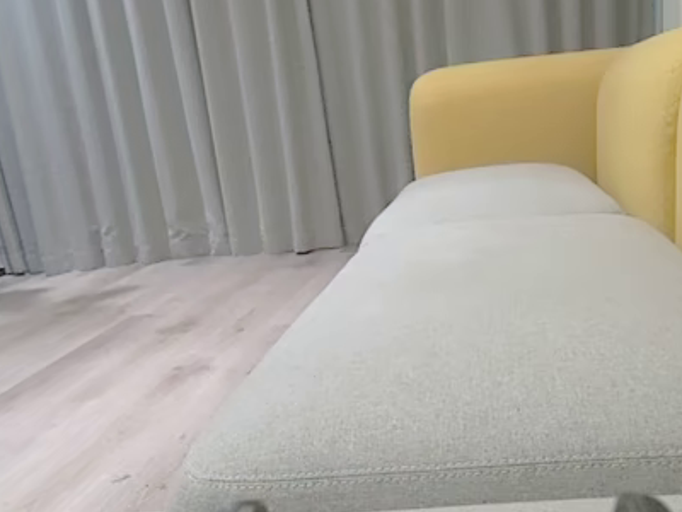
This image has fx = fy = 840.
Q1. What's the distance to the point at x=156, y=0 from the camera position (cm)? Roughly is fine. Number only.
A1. 383

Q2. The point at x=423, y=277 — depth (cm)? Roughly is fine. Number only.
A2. 108

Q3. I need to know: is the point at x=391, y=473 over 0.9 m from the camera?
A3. no

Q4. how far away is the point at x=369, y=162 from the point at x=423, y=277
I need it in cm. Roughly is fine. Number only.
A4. 272

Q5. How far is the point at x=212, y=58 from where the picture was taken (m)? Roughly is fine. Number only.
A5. 3.82

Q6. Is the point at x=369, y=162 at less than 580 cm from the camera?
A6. yes

